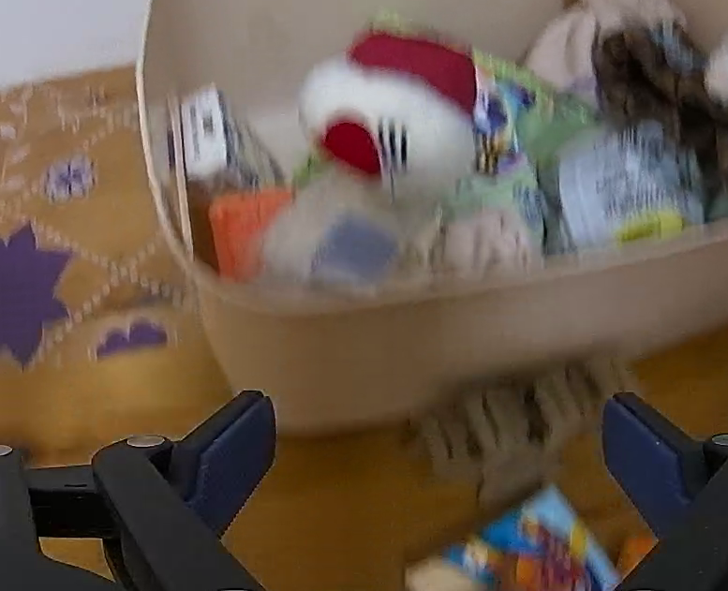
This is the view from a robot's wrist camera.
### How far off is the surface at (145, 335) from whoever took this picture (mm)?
306 mm

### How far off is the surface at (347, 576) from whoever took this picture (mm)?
256 mm

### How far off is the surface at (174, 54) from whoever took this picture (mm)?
286 mm

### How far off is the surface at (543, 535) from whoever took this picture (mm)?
249 mm

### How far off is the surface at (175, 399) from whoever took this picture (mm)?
292 mm

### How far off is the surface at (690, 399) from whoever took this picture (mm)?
301 mm

